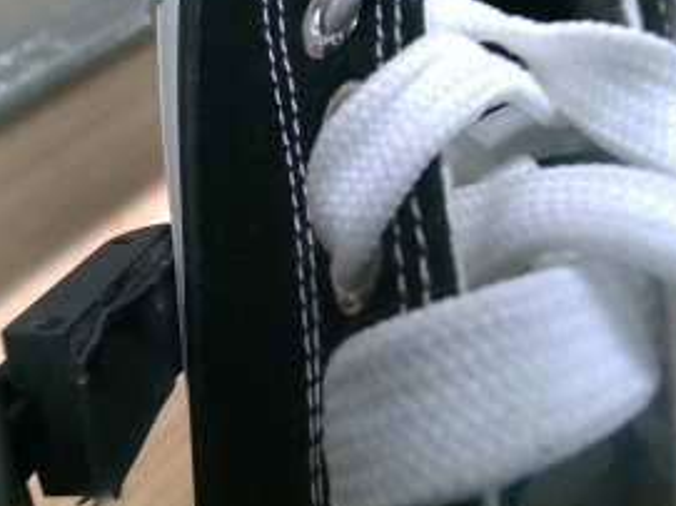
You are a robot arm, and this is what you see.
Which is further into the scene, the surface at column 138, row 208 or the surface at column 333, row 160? the surface at column 138, row 208
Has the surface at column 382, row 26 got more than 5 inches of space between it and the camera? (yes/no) no
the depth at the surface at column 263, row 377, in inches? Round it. 3 inches
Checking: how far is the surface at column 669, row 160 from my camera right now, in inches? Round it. 2 inches
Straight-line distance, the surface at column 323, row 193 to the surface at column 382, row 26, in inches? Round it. 1 inch
